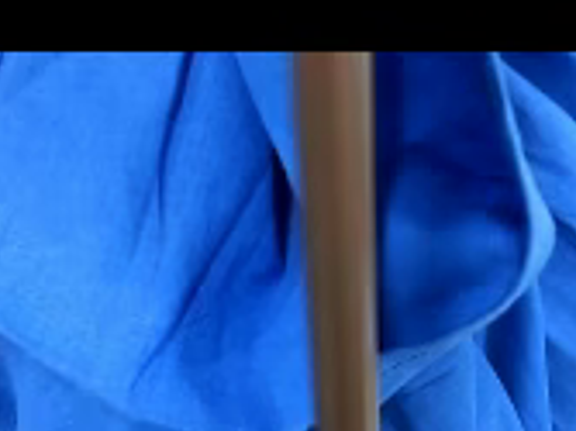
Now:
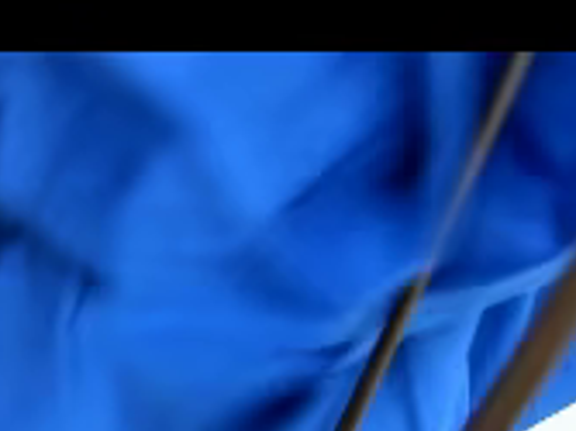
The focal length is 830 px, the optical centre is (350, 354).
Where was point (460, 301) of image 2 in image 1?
[438, 348]
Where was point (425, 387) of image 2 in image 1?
out of view
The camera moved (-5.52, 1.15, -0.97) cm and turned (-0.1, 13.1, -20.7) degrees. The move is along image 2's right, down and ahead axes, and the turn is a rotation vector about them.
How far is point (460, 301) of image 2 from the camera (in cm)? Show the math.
Match in image 1: (438, 348)
Lens distortion: small
With the camera's turn undone = (438, 348) rotated by (0.1, -13.1, 20.7) degrees = (248, 344)
Shift in x = 248 - 460 = -212 px
Pixels from centre = 248 - 350 = -102 px
Depth = (focal length * move right - pixels from centre * move ahead) / shift = (830 * (-5.52) - (-102) * (-0.97)) / (-212) = (-4581.6 - 98.94) / (-212) = -4680.54 / (-212) = 22.1 cm
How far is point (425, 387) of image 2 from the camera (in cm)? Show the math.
Match in image 1: out of view, so can't triangulate
Depth ~ 22.8 cm
